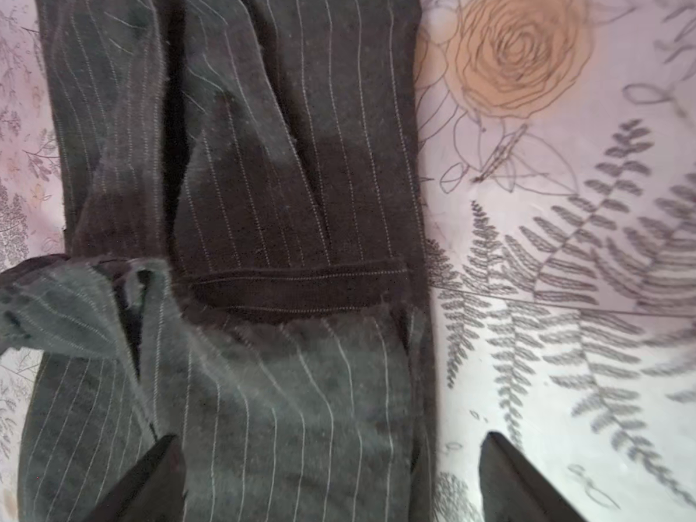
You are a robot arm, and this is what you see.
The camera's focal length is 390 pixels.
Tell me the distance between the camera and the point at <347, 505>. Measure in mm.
149
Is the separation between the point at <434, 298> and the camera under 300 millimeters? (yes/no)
Yes.
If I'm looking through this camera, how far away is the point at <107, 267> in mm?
157
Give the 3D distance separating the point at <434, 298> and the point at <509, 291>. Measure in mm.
25
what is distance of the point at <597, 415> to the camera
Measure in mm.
124
